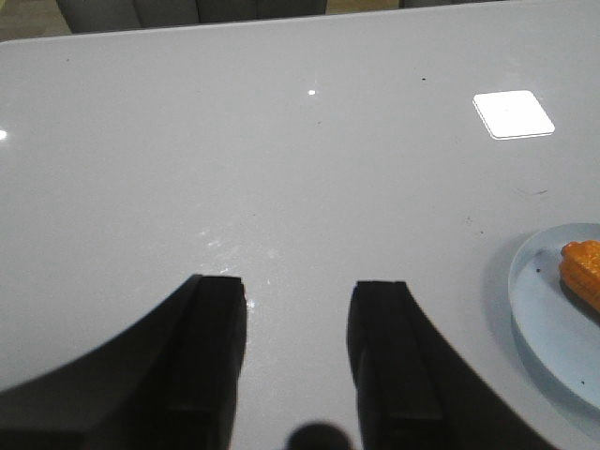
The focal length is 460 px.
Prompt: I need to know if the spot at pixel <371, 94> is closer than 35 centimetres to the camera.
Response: no

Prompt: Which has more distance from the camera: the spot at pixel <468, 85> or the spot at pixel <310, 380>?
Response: the spot at pixel <468, 85>

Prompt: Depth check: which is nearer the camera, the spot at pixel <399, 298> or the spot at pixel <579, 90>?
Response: the spot at pixel <399, 298>

